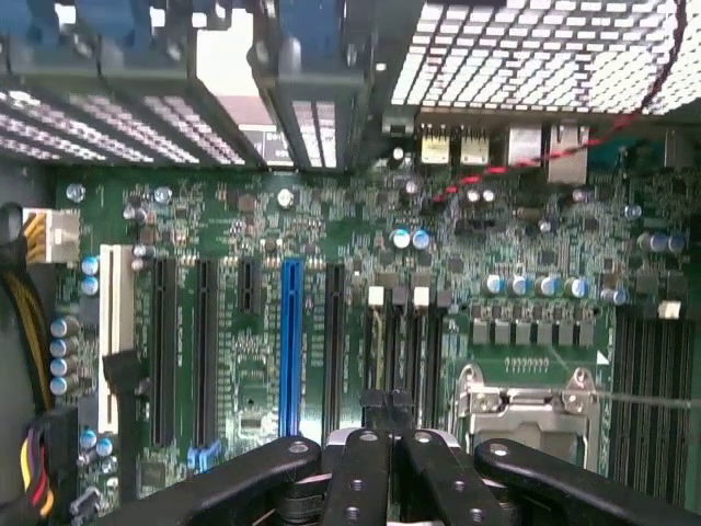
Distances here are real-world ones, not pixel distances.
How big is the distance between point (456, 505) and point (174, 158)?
0.170m

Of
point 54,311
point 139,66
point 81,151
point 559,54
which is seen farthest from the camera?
point 54,311

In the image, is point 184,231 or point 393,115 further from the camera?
point 184,231

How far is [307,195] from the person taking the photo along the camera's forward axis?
0.684 ft

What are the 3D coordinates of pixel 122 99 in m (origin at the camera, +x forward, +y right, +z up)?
(0.114, -0.061, 0.045)

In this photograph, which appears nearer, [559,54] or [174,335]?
[559,54]

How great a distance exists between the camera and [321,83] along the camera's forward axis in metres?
0.101

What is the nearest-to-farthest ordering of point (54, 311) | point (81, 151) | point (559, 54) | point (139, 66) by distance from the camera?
point (139, 66) < point (559, 54) < point (81, 151) < point (54, 311)

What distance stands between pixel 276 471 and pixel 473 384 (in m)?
0.143

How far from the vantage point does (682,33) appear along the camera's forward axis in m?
0.101

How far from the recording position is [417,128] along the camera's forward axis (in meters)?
0.188

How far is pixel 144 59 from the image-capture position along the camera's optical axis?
0.098 metres

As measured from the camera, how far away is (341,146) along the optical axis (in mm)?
159

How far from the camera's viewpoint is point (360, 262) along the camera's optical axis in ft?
0.685

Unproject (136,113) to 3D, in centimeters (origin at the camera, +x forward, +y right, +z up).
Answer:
(12.6, -6.3, 4.6)

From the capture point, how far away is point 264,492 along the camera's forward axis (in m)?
0.091

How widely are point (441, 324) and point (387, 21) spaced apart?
0.456ft

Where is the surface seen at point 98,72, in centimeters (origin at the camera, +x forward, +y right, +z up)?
(9.9, -5.8, 4.5)

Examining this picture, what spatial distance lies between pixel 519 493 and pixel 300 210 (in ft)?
0.495

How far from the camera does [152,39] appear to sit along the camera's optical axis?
0.095m

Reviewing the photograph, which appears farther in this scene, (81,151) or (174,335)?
(174,335)

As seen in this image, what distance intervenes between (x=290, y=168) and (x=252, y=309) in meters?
0.069
